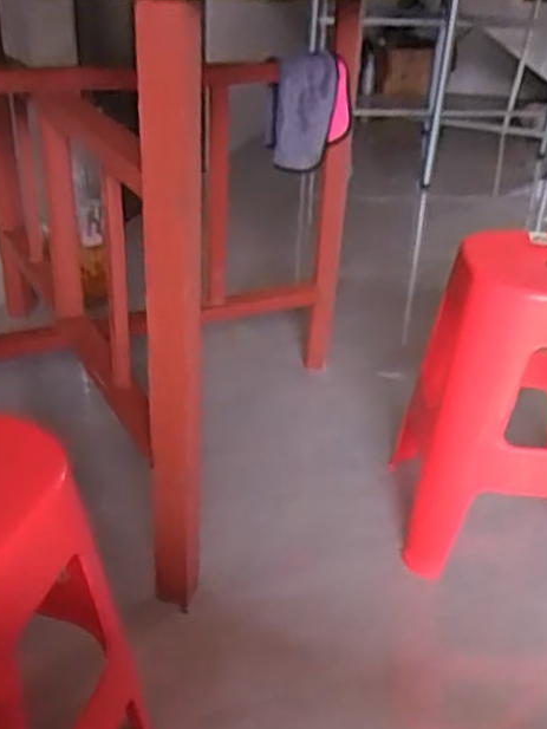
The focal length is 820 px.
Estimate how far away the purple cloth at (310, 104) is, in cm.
157.6
